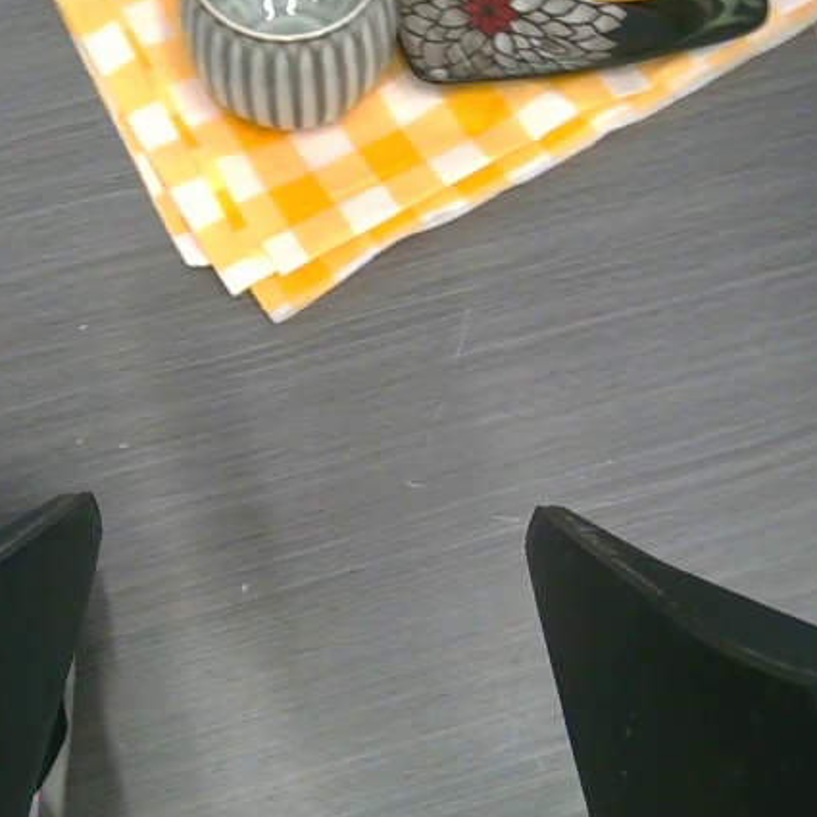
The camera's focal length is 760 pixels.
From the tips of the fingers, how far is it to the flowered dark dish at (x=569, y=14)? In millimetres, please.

362 millimetres.

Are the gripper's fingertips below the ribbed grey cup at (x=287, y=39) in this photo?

Yes.

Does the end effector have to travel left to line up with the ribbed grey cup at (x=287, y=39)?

Yes.

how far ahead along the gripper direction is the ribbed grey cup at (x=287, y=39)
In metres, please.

0.247 metres.

